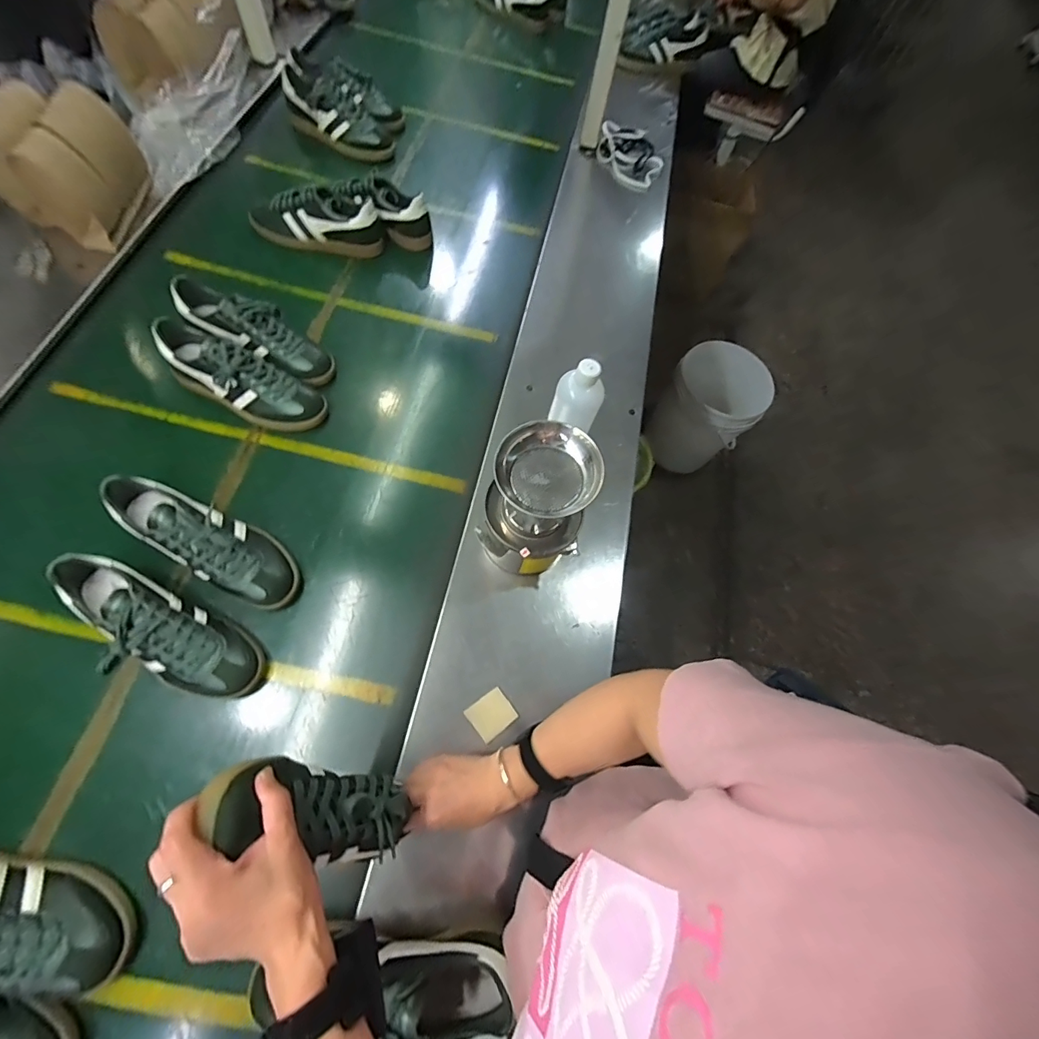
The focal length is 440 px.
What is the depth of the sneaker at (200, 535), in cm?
63.2
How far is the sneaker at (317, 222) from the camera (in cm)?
93.3
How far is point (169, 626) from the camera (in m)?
0.537
